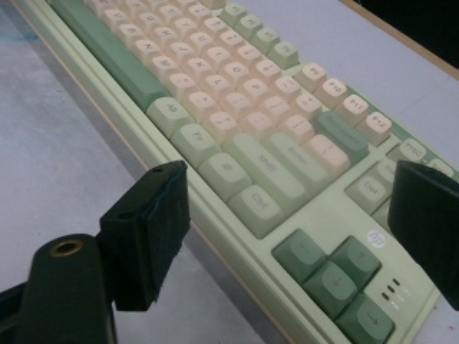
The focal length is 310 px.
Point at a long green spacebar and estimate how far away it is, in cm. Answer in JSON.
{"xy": [121, 62], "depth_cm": 18.0}
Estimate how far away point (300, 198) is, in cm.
15.3
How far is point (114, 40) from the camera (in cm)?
19.0
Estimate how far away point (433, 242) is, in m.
0.079
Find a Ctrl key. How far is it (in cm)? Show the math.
Location: (253, 205)
Endpoints: (241, 191), (273, 229)
Apparent size = sqrt((273 - 241)^2 + (229 - 191)^2) = 50 px
Actual size ≈ 2.3 cm
Depth = focal length * actual size / apparent size = 310 * 2.3 / 50 = 14.3 cm
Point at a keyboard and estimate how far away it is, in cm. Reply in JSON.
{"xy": [211, 96], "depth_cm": 18.6}
